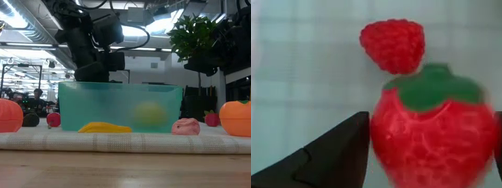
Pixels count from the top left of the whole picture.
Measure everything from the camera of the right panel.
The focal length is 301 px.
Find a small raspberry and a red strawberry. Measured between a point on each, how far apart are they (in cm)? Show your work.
Small raspberry: pixel (393, 45), depth ~ 11.6 cm
Red strawberry: pixel (432, 146), depth ~ 8.5 cm
Difference in the image plane ~ 3.4 cm
Depth difference = 11.6 - 8.5 = 3.1 cm
Distance = sqrt(difference in the image plane**2 + depth difference**2) = sqrt(3.4**2 + 3.1**2) = 4.6 cm
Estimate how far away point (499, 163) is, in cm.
9.8
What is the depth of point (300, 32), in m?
0.14
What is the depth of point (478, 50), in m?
0.14
